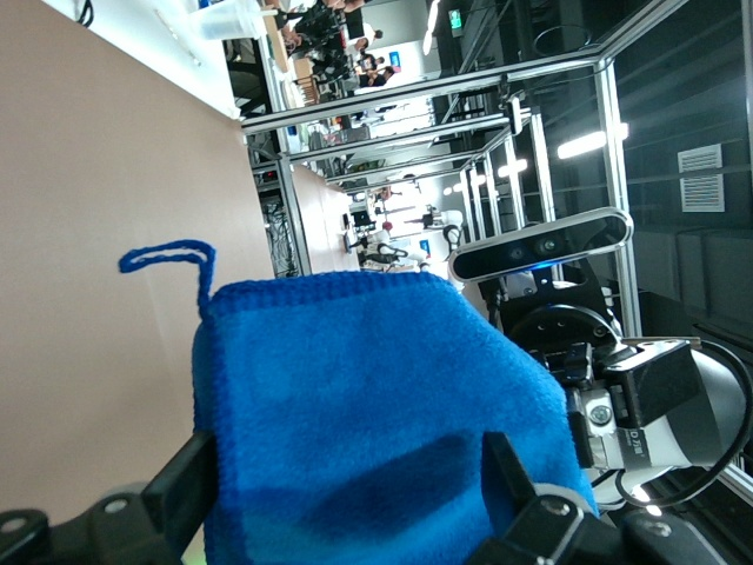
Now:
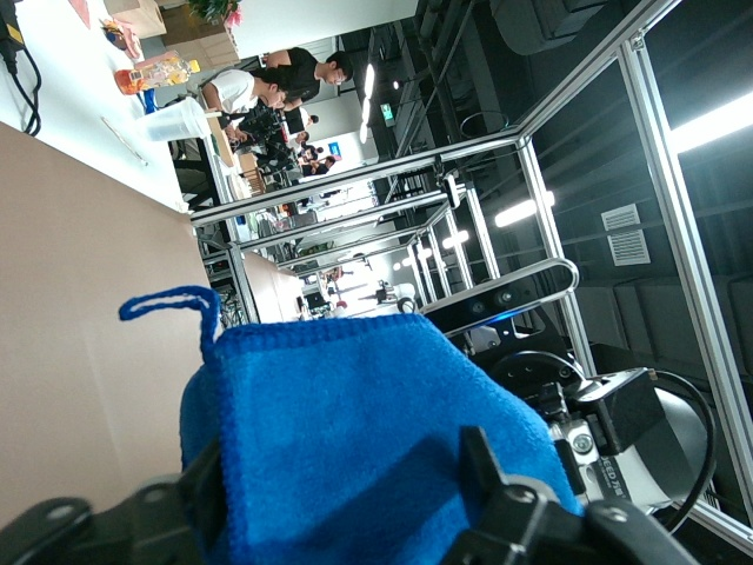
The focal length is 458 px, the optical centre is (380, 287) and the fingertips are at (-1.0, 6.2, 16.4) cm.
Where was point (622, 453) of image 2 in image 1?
[645, 425]
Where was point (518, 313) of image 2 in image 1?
[560, 263]
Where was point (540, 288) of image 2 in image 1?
[588, 239]
